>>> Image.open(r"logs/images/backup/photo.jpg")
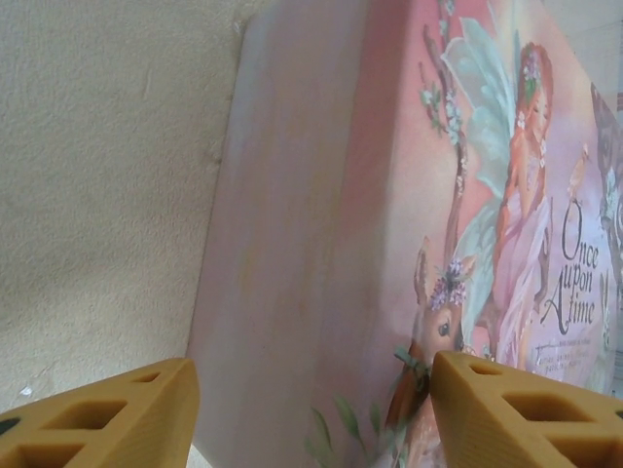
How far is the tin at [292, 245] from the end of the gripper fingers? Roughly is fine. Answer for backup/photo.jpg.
Estimated at 33 millimeters.
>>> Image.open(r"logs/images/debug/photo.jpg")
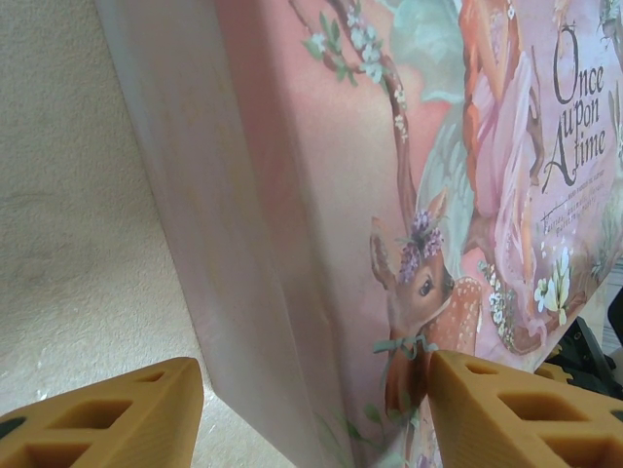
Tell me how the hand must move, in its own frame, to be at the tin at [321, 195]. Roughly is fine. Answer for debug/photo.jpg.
About 0 millimeters right, 49 millimeters up and 7 millimeters back.
